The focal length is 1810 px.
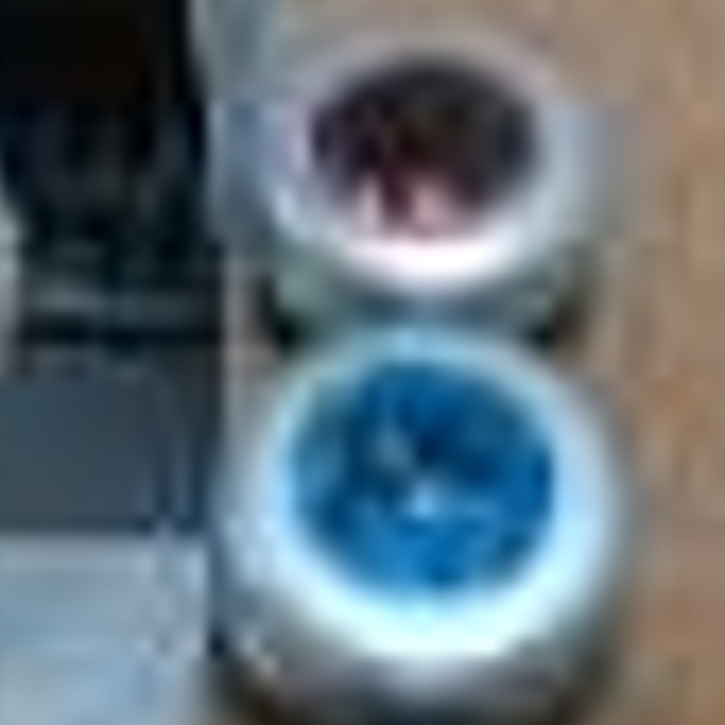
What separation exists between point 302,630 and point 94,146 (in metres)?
1.826

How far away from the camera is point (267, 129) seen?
0.343m

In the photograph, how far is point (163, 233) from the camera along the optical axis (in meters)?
1.995

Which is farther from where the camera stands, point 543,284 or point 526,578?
point 543,284

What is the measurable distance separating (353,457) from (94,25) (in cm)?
186.4

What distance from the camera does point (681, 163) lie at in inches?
15.29

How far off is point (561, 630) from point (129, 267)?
1.711 m

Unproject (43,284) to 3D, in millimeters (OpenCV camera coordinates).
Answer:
(-353, -87, 2036)

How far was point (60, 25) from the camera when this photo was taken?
2.105 meters

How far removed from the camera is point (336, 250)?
0.327 m

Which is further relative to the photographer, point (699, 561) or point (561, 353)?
point (561, 353)

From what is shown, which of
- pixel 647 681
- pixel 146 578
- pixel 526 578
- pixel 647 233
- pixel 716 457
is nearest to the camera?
pixel 526 578

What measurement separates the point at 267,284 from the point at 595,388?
6.7 cm

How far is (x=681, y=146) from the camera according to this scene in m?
0.391

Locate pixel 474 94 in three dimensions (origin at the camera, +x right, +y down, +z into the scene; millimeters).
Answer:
(21, -51, 343)

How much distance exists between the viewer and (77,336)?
2.061 metres

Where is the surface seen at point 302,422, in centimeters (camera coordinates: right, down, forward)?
(-1.0, 1.0, 29.6)

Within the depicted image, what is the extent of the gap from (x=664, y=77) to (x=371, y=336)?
0.131 m

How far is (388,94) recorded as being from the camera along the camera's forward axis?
343mm

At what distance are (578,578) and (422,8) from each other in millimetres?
179

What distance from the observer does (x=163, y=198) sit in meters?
2.018

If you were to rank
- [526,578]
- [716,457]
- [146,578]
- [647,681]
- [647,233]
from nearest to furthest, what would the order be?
[526,578] → [647,681] → [716,457] → [647,233] → [146,578]

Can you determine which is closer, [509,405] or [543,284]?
[509,405]
